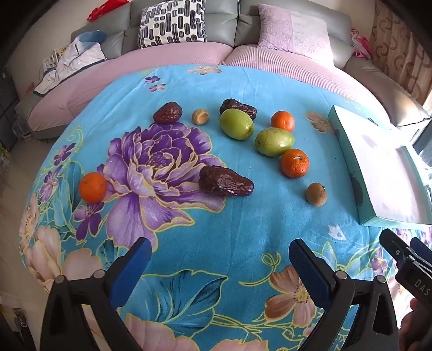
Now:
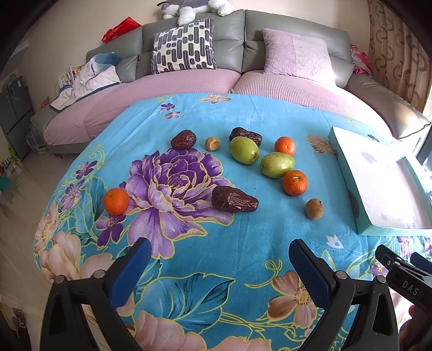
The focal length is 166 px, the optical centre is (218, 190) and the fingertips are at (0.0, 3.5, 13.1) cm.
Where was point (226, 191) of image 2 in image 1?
[216, 172]
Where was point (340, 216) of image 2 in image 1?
[342, 202]
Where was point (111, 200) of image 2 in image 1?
[87, 186]
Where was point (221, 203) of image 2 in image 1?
[210, 187]
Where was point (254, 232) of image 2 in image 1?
[249, 221]
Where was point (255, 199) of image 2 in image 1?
[250, 181]
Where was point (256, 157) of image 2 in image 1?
[251, 132]
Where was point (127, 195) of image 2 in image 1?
[105, 179]
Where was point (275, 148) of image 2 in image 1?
[271, 123]
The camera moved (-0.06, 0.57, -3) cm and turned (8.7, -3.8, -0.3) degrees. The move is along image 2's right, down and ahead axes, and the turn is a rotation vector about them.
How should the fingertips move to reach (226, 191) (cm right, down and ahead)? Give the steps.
Match in image 1: (216, 172)
Lens distortion: small
With the camera's turn undone = (216, 172) rotated by (-8.7, 3.8, 0.3) degrees = (227, 197)
Disparity in y = 197 - 191 = 6 px, too small to triangulate
Depth by eye ≈ 18.4 cm
Right of the camera = (x - centre x) * depth / focal length = (226 - 218) * 18.4 / 166 = 0.9 cm
Down from the camera = (y - centre y) * depth / focal length = (191 - 190) * 18.4 / 166 = 0.1 cm
Offset = (right, down, depth) - fingertips = (0.9, 0.1, 18.4) - (0.0, 3.5, 13.1) = (0.9, -3.4, 5.3) cm
Between the fingers? no
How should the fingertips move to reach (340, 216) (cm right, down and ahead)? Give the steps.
Match in image 1: (342, 202)
Lens distortion: large, but it has little effect on this depth
With the camera's turn undone = (342, 202) rotated by (-8.7, 3.8, 0.3) degrees = (363, 230)
Disparity in x = 363 - 340 = 23 px
Pixels from centre = 363 - 218 = 145 px
Depth = (focal length * move right - pixels from centre * move ahead) / disparity = (166 * (-0.06) - 145 * (-3)) / 23 = (-9.96 - (-435)) / 23 = 425.04 / 23 = 18.5 cm
Right of the camera ≈ 17.0 cm
Down from the camera ≈ 3.6 cm
Offset = (right, down, depth) - fingertips = (17.0, 3.6, 18.5) - (0.0, 3.5, 13.1) = (17.0, 0.1, 5.4) cm
Between the fingers? no
